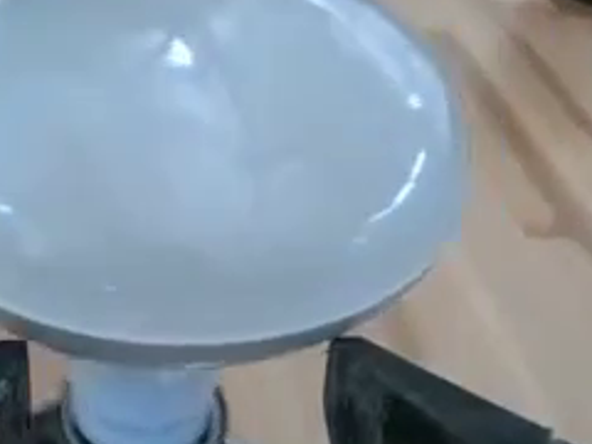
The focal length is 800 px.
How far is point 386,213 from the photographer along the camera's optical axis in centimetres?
10.1

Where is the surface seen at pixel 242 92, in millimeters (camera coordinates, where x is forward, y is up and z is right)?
(103, 16, -7)

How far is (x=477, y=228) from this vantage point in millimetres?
398

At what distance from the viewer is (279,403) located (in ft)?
0.97

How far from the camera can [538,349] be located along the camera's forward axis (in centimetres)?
35.1

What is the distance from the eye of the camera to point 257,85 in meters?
0.10

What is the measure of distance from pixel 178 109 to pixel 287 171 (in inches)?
0.60

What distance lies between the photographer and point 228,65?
0.343ft

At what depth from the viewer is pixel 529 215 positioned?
1.365 ft

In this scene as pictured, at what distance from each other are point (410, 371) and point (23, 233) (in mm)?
47

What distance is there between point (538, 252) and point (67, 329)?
1.109ft

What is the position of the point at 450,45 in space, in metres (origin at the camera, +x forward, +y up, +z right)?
(0.525, 0.107, 0.089)

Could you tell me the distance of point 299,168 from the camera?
10.0 cm

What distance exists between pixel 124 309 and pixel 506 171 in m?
0.37

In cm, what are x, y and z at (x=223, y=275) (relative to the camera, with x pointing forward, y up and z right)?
(9.2, -0.6, -0.8)

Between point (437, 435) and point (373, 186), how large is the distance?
0.03m

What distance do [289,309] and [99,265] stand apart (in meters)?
0.02

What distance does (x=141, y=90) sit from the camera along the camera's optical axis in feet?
0.32
